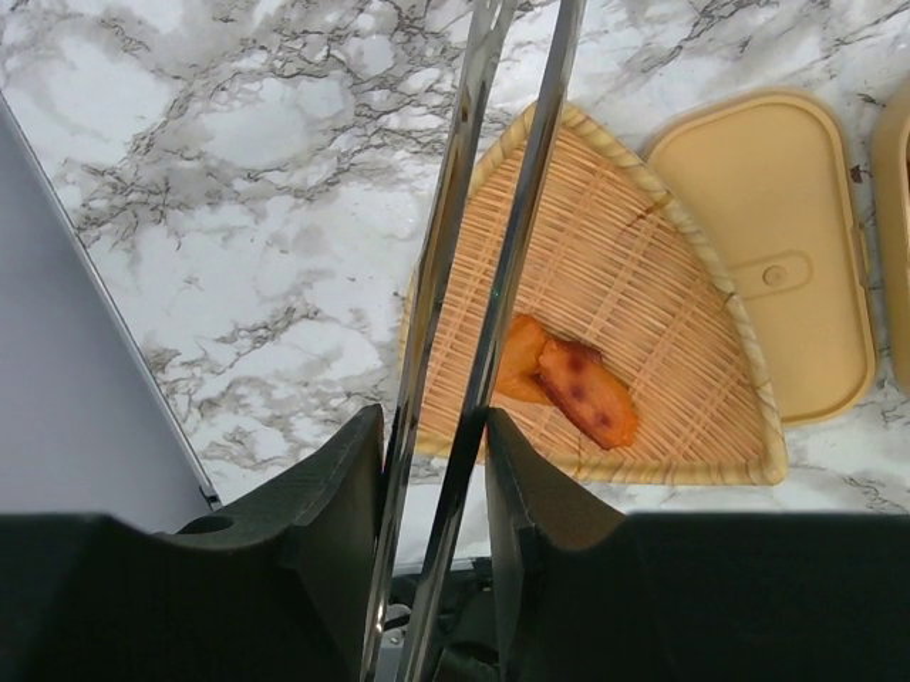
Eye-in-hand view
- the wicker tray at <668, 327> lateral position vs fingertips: right by 0.126 m
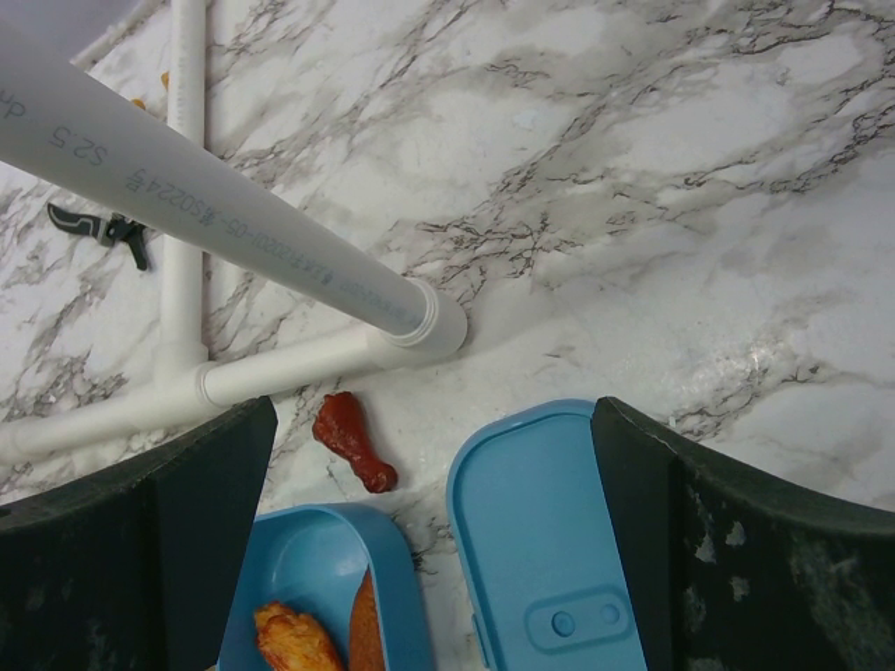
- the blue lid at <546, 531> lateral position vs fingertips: right by 0.049 m
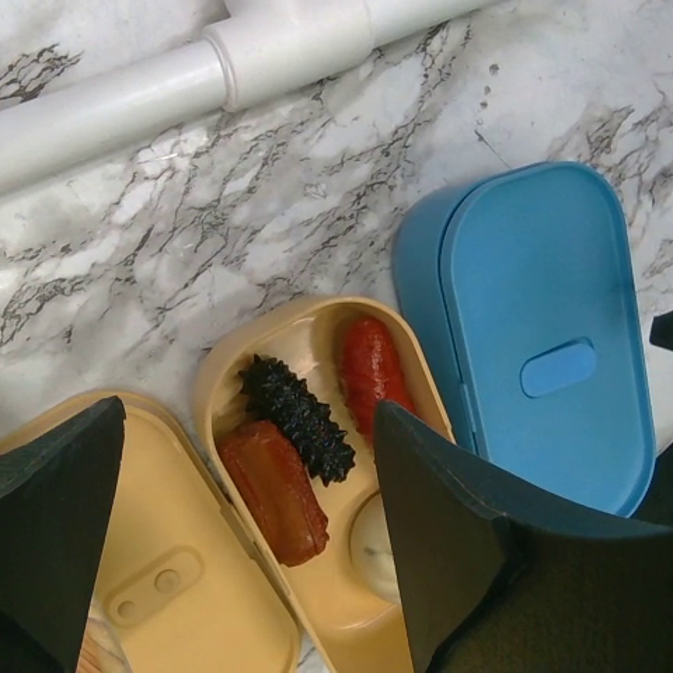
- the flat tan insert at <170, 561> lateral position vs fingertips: left by 0.040 m
